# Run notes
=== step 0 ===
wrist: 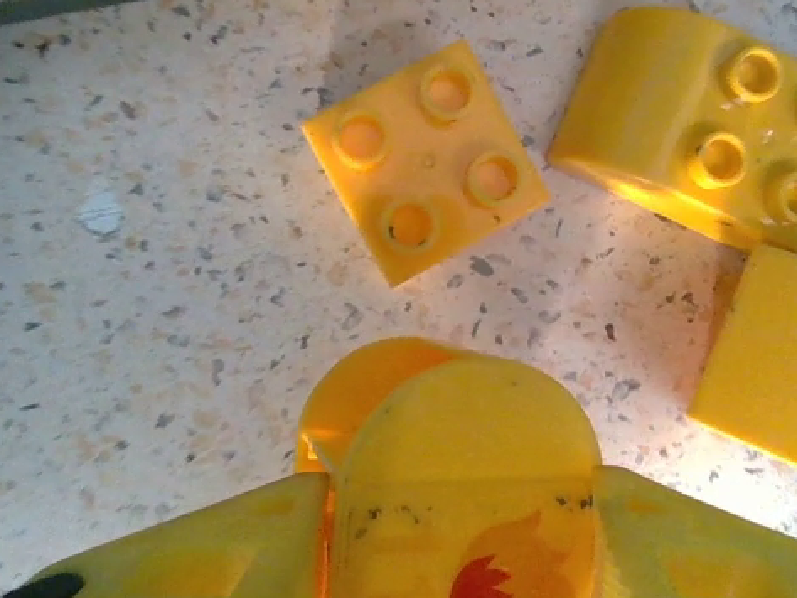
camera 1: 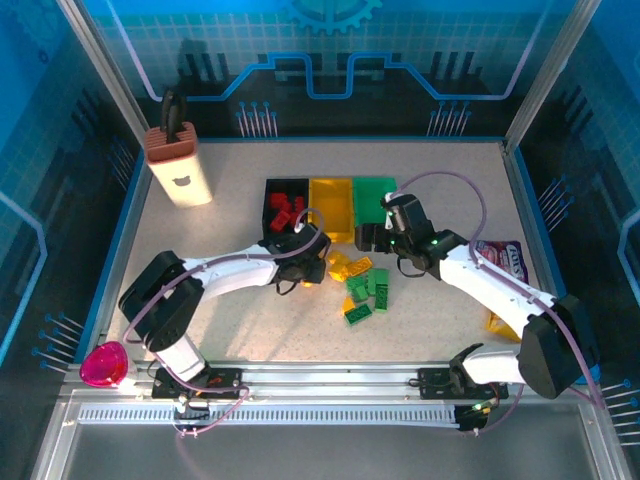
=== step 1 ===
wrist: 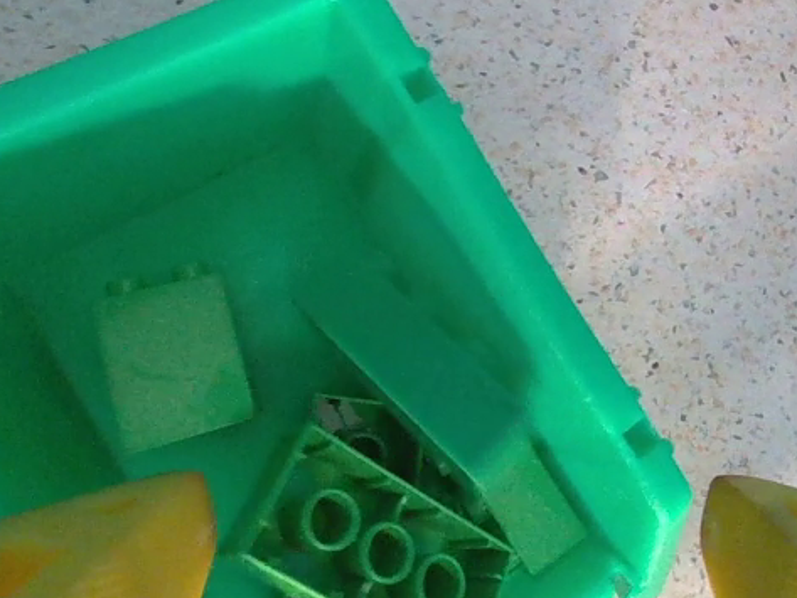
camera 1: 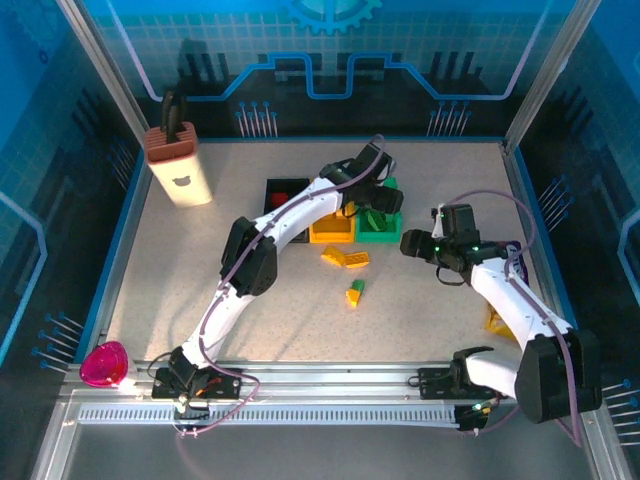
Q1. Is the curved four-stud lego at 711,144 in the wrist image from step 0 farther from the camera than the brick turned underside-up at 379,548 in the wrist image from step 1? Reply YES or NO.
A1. NO

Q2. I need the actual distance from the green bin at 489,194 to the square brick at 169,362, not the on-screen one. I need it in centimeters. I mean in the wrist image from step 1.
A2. 8.8

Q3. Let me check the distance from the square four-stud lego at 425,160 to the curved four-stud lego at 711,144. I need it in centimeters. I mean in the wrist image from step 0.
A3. 5.0

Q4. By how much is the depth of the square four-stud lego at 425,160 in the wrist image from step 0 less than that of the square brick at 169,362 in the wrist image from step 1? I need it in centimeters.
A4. 5.1

